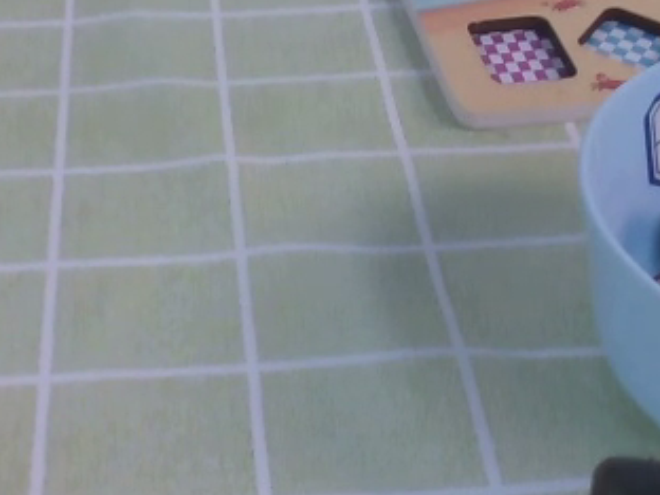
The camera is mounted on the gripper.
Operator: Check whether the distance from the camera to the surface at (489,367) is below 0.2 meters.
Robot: nope
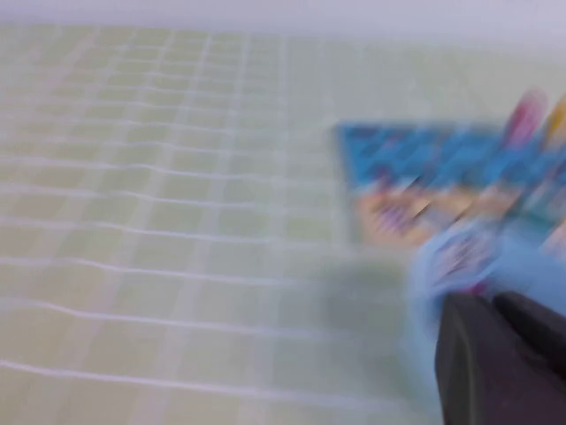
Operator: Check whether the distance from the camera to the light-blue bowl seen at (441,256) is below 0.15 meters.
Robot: nope
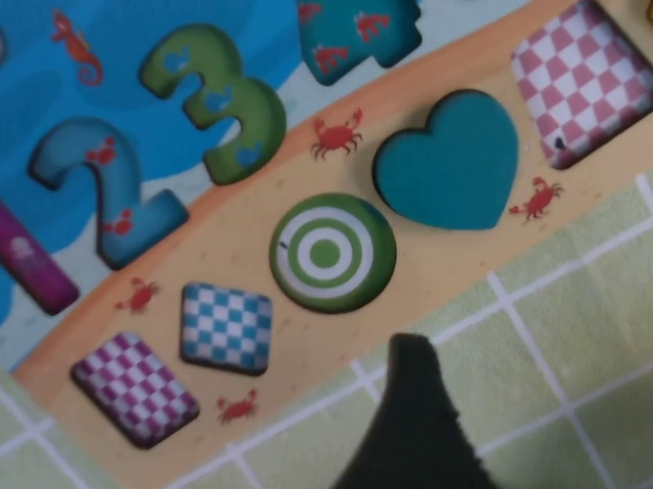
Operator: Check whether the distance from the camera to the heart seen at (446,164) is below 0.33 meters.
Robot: yep
